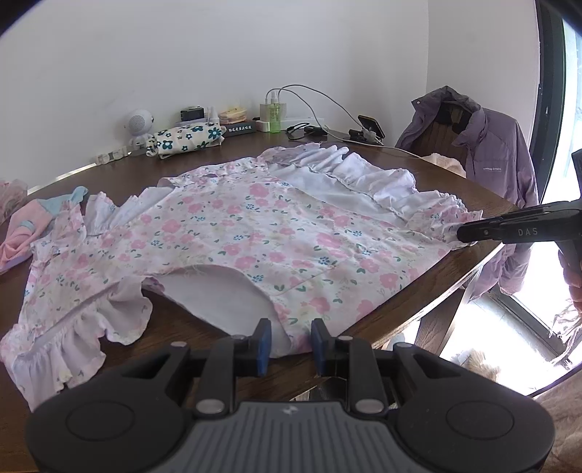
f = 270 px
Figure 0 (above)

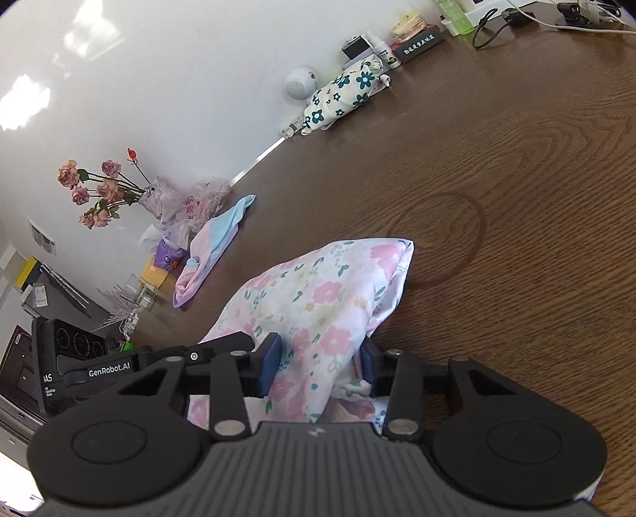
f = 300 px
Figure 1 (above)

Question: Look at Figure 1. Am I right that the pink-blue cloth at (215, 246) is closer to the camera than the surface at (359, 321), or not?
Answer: no

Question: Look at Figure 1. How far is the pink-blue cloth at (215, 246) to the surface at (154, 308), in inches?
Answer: around 15.9 inches

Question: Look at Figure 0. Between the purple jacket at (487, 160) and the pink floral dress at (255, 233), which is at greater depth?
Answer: the purple jacket

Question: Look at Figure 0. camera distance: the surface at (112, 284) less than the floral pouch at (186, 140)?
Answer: yes

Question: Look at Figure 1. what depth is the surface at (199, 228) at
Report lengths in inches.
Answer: around 31.7 inches

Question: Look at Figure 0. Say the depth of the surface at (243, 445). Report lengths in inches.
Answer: around 1.8 inches

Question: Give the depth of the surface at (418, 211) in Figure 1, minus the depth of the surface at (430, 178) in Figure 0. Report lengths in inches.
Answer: -9.0 inches

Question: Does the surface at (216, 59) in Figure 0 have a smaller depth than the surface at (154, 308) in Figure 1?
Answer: yes

